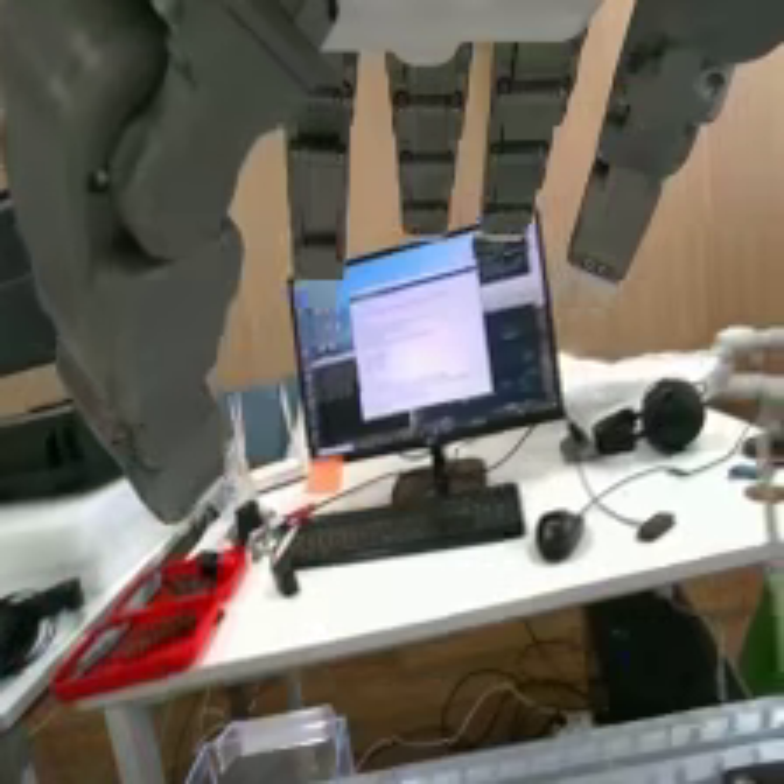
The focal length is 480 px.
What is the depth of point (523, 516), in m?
0.816
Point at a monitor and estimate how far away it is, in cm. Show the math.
Location: (425, 344)
Opposite edges: (299, 361), (552, 322)
Size in the image = sqrt((552 - 299)^2 + (361 - 322)^2) = 256 px
Actual size: about 53.2 cm
Depth = focal length * actual size / size in the image = 480 * 53.2 / 256 = 99.8 cm
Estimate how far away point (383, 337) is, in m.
1.015
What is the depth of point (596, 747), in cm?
34.7
